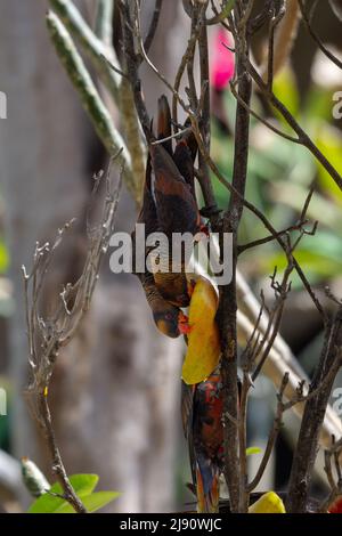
Question: what depth is the brown branch at pixel [63, 322] at
Answer: Roughly 5.2 ft.

Question: what depth is the parrot at pixel [169, 219] at
Answer: It's 4.9 ft away.

Question: Let me check the distance from the sliced mango at pixel [202, 334] to the brown branch at pixel [63, 322].
Answer: Straight line: 0.6 ft.

Question: Report the depth value at the sliced mango at pixel [202, 334].
Answer: Its depth is about 4.8 ft.

Question: Range to the spot at pixel [174, 199]?
Answer: Approximately 4.9 ft.

